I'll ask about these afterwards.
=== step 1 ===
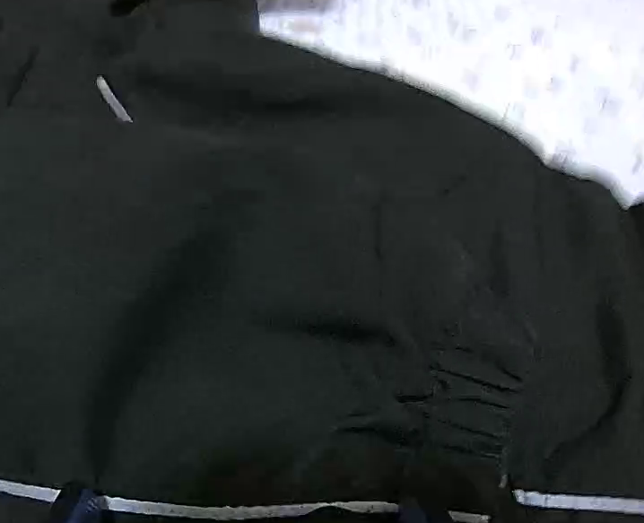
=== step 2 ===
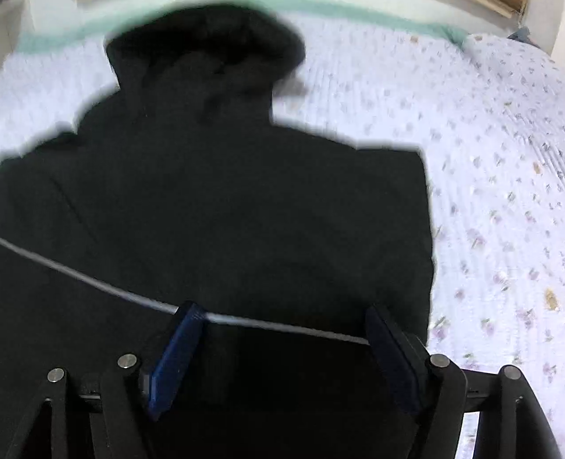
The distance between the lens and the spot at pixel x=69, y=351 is 4.8 inches.
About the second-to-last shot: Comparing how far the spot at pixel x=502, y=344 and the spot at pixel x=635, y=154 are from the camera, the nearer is the spot at pixel x=502, y=344.
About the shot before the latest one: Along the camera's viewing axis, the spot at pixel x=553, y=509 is 5.3 inches out.
